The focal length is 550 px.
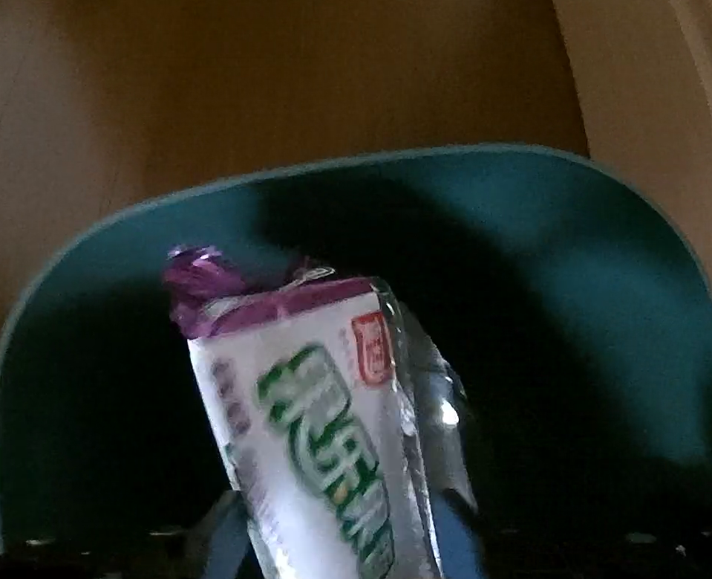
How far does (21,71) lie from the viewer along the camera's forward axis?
1.591ft

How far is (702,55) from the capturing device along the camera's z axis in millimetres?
435

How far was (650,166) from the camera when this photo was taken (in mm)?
519

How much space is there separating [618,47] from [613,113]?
0.083 meters

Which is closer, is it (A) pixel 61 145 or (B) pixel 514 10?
(A) pixel 61 145

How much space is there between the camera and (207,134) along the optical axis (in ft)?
1.679

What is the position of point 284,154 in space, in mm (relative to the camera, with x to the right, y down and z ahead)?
(-68, -131, 523)

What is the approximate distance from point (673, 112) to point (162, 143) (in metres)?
0.505

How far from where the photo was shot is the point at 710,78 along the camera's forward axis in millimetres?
427

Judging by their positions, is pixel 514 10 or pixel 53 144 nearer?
pixel 53 144

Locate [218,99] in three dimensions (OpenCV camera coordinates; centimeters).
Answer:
(-13.5, -19.3, 52.4)

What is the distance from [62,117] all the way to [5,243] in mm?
140

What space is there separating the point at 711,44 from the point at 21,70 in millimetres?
695

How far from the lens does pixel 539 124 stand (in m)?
0.612

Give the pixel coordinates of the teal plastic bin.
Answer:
(606, 262)

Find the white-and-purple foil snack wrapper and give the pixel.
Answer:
(325, 455)

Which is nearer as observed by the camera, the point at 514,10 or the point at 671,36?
the point at 671,36

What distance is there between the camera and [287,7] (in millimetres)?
575

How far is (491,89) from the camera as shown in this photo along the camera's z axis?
0.607 metres
